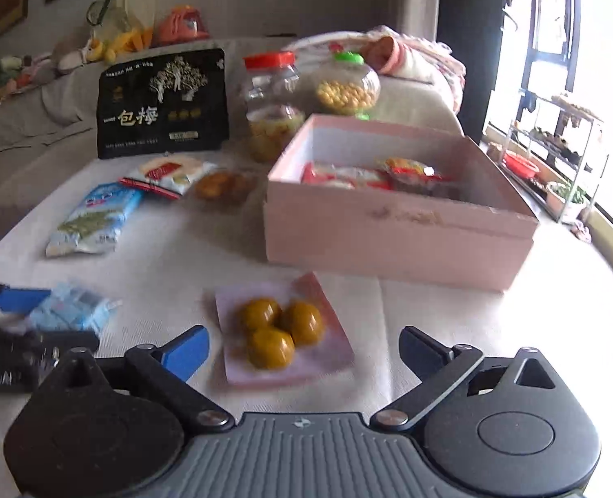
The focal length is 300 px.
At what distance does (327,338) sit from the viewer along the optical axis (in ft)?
0.59

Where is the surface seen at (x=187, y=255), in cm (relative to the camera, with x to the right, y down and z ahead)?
(-9.9, 0.5, 24.0)

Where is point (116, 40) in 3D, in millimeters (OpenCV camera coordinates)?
(-773, -865, 841)

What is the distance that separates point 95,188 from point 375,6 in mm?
1140

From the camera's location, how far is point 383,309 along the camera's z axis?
198 millimetres

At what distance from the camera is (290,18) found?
0.94 meters

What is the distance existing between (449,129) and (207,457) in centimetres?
47.4

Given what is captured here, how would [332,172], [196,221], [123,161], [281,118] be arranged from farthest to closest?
[123,161] → [281,118] → [332,172] → [196,221]

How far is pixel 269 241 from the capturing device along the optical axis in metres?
0.22

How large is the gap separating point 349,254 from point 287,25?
1.15 metres

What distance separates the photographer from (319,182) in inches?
11.56

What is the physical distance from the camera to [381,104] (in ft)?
1.30

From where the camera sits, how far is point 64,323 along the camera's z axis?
0.509ft

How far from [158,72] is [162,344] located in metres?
0.42

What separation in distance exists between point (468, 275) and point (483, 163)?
0.472 ft

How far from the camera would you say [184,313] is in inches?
7.56

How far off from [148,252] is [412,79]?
0.44m

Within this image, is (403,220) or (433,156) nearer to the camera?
(403,220)

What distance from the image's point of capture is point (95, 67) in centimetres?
85.9

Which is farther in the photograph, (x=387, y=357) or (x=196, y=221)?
(x=196, y=221)

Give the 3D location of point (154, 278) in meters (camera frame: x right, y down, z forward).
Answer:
(-0.119, 0.023, 0.217)

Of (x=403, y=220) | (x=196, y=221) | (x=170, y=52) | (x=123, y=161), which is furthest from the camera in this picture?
(x=170, y=52)

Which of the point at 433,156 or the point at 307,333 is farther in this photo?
the point at 433,156
